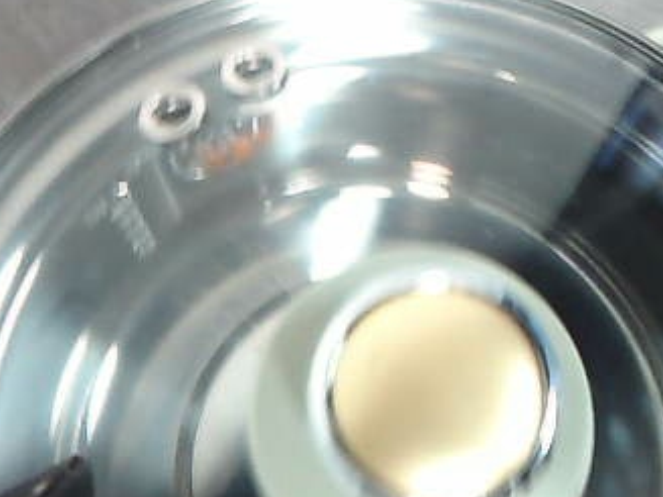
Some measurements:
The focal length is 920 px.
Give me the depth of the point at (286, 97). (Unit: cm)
25.4 centimeters
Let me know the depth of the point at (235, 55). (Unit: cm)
24.5 centimeters
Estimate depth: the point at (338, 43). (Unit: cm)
24.9 centimeters
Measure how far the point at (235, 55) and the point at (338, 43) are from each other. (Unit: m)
0.028 meters
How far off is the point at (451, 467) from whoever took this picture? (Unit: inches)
6.3 inches
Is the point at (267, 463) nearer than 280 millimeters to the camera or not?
yes
